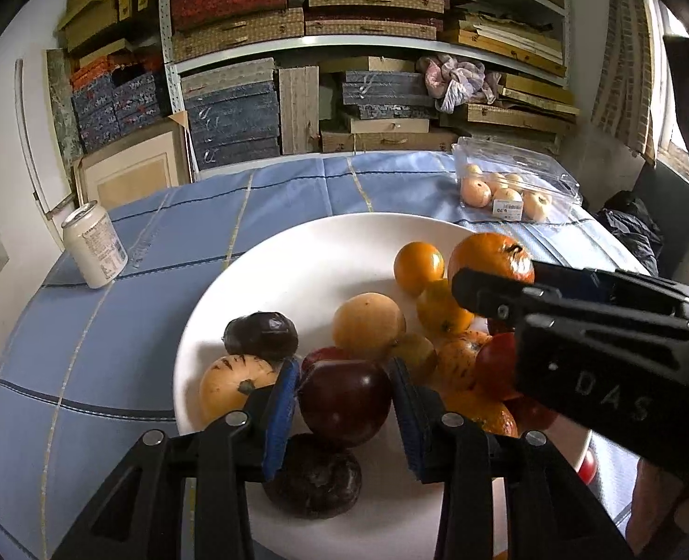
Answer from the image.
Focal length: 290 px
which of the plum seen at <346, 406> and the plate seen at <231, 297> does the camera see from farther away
the plate
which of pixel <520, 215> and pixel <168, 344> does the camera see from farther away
pixel <520, 215>
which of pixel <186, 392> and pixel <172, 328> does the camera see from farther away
pixel <172, 328>
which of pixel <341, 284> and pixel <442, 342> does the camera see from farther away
pixel <341, 284>
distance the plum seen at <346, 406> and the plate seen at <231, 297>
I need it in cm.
12.6 centimeters
